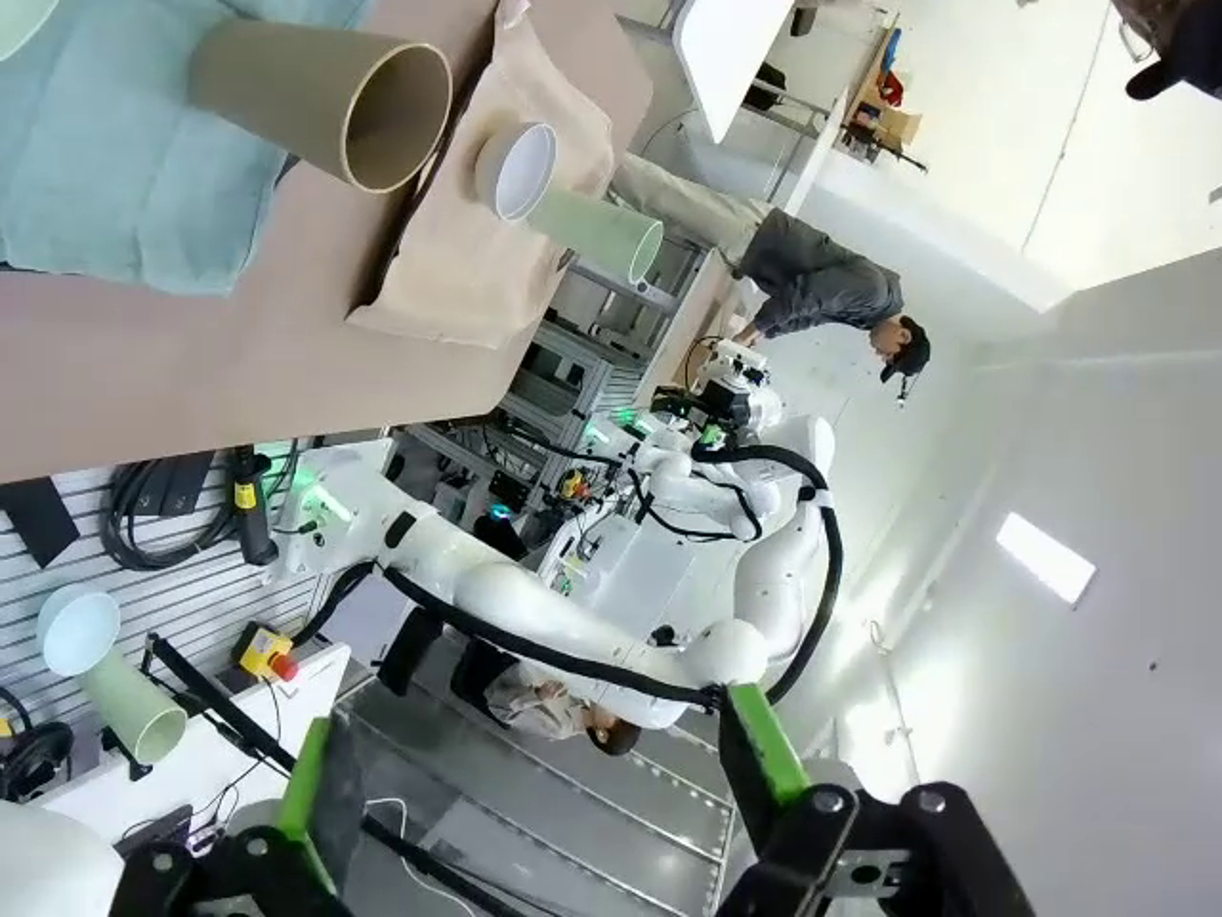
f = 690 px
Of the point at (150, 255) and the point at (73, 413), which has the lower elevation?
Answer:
the point at (73, 413)
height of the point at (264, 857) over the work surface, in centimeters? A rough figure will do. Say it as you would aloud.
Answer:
thirty-eight centimetres
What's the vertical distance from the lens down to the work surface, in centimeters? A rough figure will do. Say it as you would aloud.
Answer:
forty-one centimetres
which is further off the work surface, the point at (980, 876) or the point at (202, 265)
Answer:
the point at (980, 876)
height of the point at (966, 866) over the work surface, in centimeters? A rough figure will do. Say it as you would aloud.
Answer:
forty-seven centimetres
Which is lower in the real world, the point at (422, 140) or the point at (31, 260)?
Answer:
the point at (31, 260)
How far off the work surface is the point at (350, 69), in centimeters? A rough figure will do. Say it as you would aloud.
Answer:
fifteen centimetres
